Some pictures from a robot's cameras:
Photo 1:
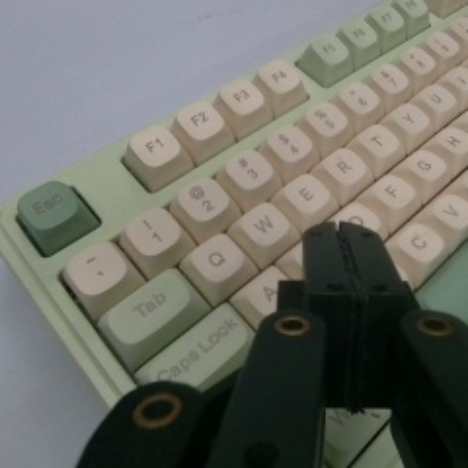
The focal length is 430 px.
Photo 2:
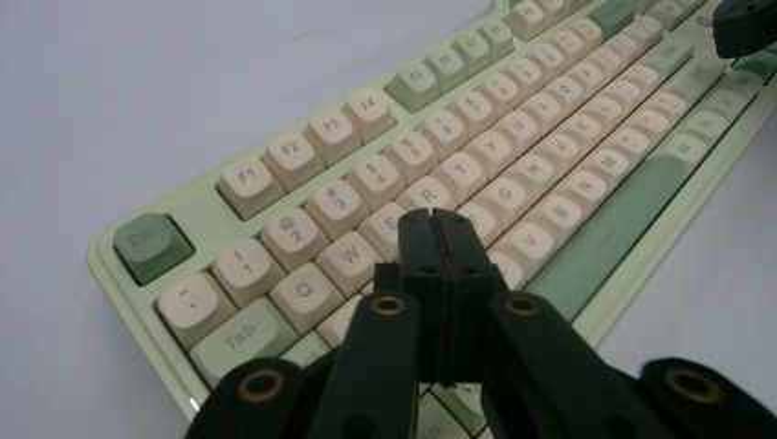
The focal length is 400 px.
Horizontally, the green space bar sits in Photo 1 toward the right.
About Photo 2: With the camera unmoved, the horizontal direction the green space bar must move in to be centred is left.
